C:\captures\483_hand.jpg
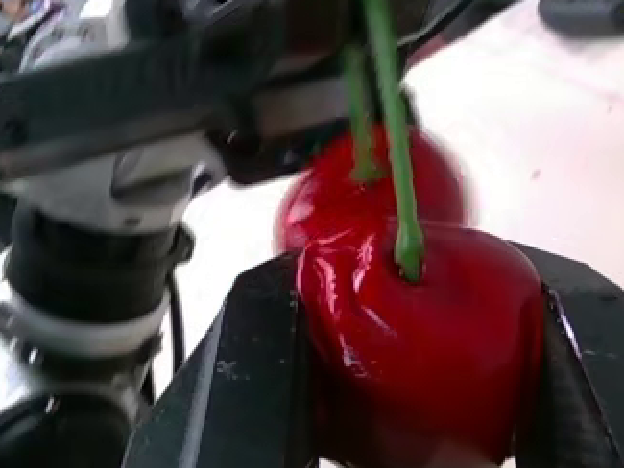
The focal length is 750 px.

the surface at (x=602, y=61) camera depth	57.6 cm.
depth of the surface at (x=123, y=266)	27.4 cm.
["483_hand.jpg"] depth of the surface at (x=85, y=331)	28.1 cm.
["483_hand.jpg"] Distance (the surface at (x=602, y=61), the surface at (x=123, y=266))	44.7 cm.
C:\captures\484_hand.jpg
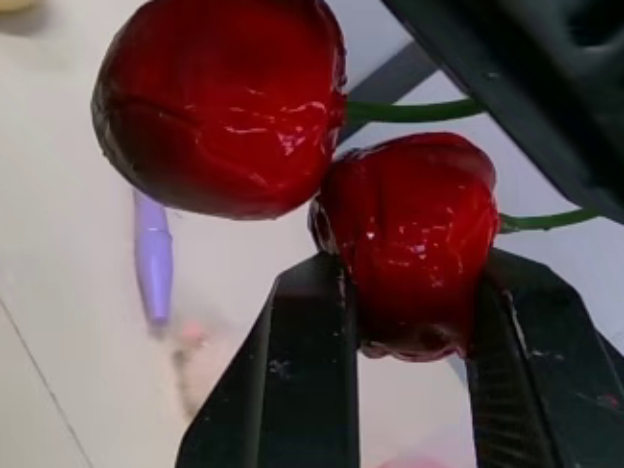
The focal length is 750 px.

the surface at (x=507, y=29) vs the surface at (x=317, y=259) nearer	The surface at (x=507, y=29).
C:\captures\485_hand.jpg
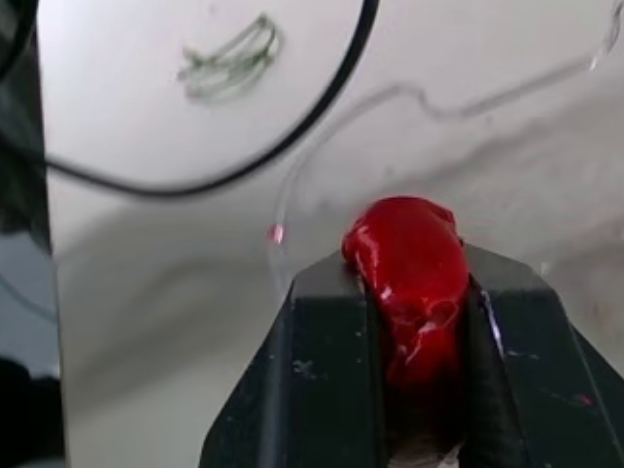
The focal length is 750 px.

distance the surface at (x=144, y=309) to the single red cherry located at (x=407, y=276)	22.9 cm.
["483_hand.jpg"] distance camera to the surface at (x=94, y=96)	12.1 cm.
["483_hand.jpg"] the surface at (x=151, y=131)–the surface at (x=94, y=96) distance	1.0 cm.
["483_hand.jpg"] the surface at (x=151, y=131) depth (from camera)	12.3 cm.
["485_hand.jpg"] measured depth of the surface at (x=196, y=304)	28.3 cm.
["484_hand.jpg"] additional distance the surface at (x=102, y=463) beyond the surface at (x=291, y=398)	24.0 cm.
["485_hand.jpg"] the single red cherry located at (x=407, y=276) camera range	7.8 cm.
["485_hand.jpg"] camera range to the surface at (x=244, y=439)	6.4 cm.
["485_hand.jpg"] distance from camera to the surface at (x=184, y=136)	34.0 cm.
